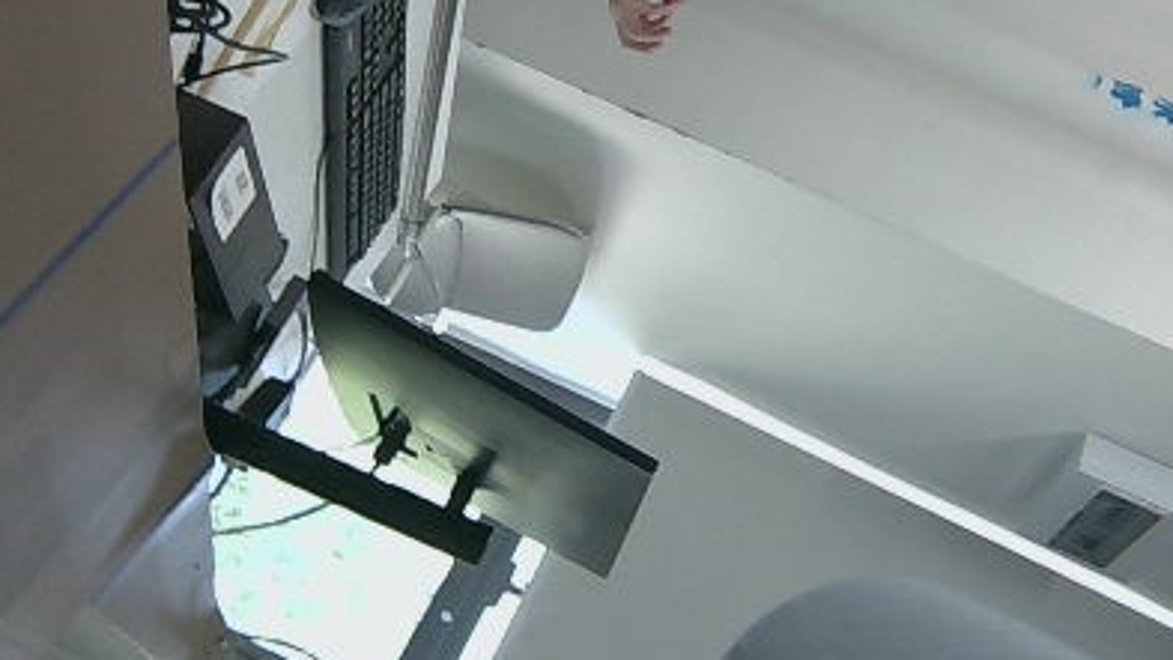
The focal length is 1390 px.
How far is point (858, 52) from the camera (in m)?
2.62
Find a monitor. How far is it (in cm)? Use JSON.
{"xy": [541, 473], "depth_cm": 120.6}
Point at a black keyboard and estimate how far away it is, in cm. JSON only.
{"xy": [362, 49], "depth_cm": 133.9}
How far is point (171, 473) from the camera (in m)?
1.09
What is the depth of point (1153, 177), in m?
2.55
